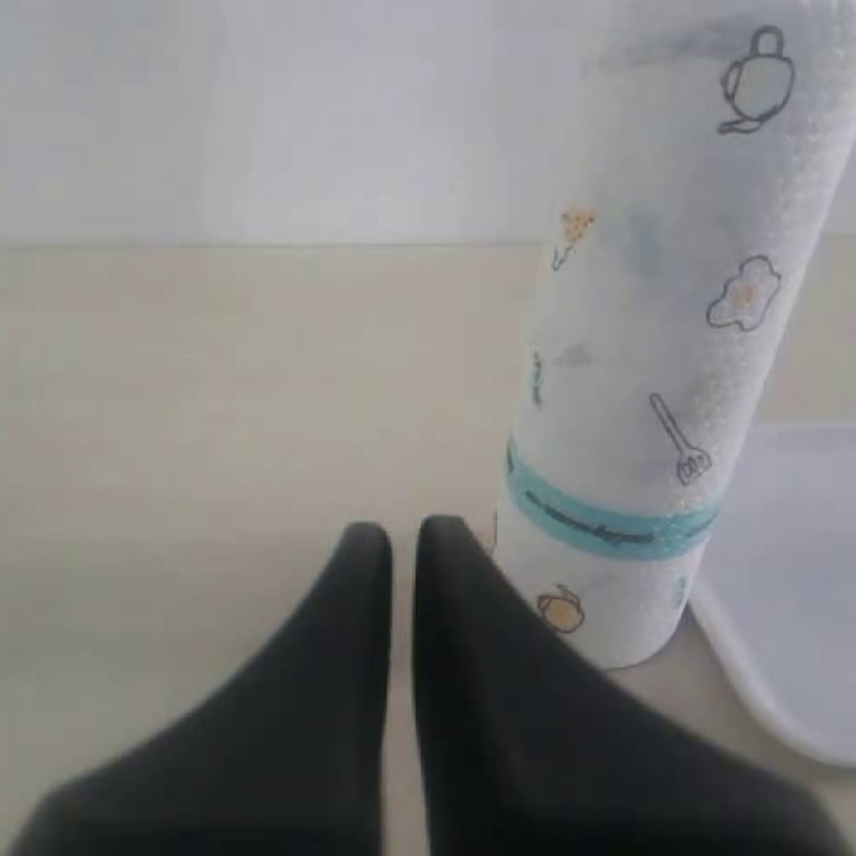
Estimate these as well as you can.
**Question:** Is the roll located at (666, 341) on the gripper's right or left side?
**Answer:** Right, I think.

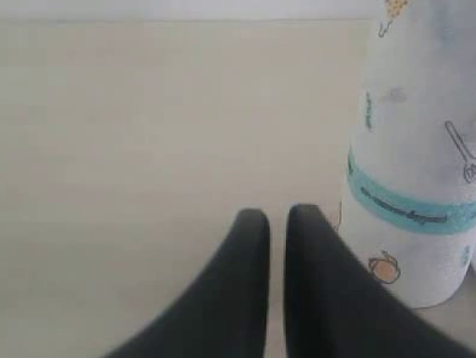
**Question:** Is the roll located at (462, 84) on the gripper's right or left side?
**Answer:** Right, I think.

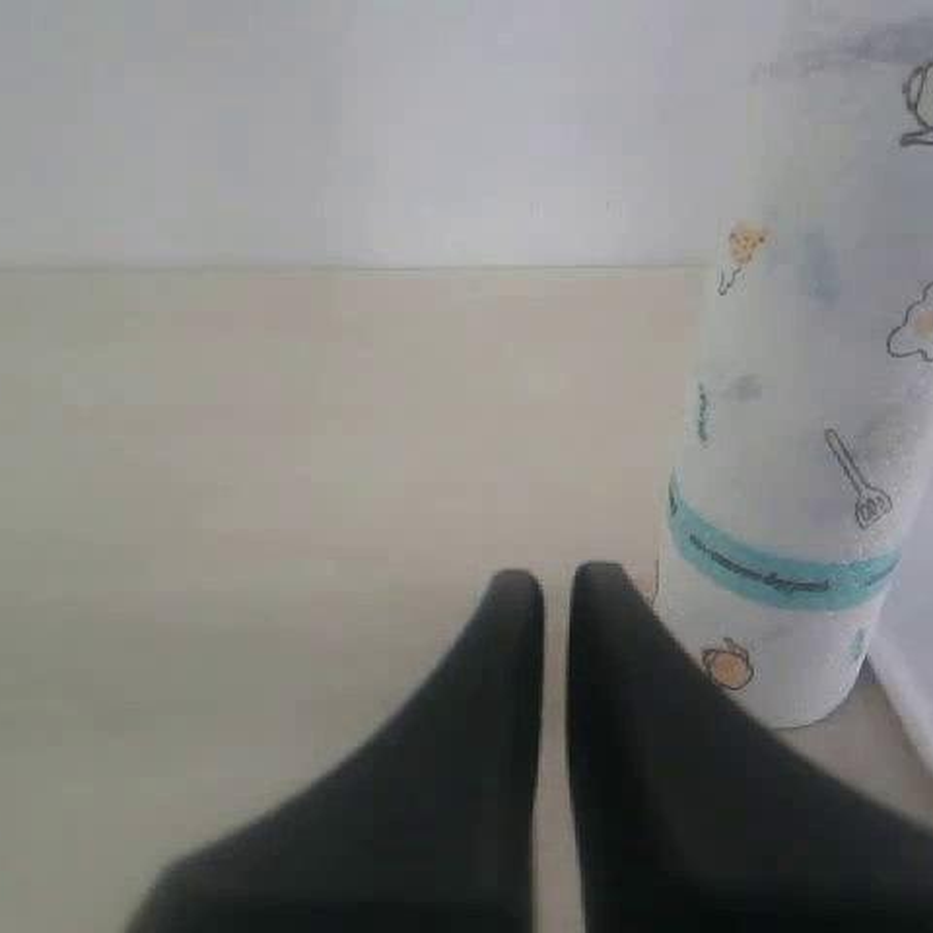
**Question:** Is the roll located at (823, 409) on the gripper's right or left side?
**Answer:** Right, I think.

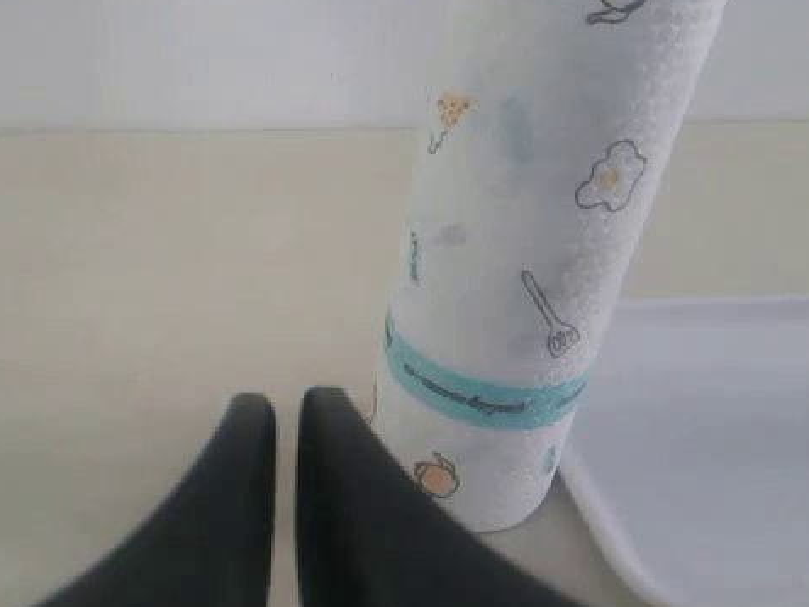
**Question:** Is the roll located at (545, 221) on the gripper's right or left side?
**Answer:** Right, I think.

